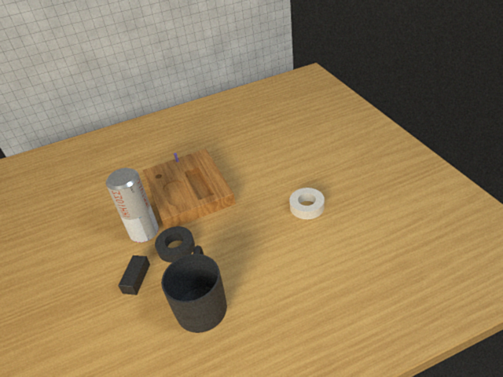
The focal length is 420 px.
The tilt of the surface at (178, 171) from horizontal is 0 degrees.
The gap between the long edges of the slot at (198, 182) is 31 mm.
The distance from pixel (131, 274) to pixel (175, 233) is 103 mm.
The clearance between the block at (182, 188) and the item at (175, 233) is 15 mm.
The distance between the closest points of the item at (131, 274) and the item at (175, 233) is 19 mm.
